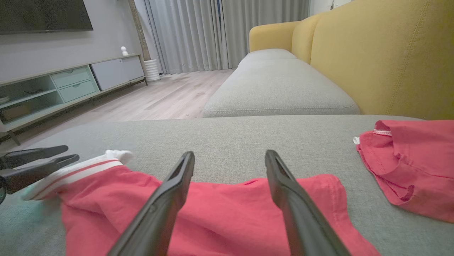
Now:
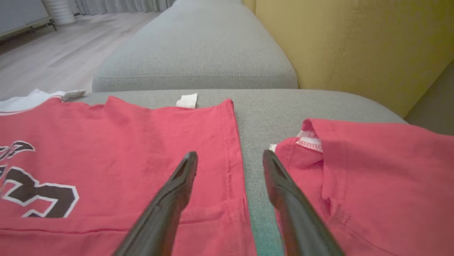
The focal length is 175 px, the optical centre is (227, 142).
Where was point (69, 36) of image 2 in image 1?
[157, 89]
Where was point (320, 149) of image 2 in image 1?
[390, 134]
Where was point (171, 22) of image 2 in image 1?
[249, 75]
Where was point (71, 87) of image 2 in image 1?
hidden
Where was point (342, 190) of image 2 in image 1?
[407, 152]
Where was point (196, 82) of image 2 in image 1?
[277, 113]
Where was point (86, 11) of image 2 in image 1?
[167, 71]
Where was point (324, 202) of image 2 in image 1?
[396, 158]
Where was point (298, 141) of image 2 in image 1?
[374, 131]
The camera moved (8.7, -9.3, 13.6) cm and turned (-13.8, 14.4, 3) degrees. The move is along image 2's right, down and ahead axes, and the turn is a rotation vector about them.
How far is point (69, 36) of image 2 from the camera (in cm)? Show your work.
In image 1: (157, 89)
Lens distortion: too large to triangulate
Depth: about 186.6 cm
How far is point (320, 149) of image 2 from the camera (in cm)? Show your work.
In image 1: (390, 134)
Lens distortion: too large to triangulate
Depth: about 14.9 cm
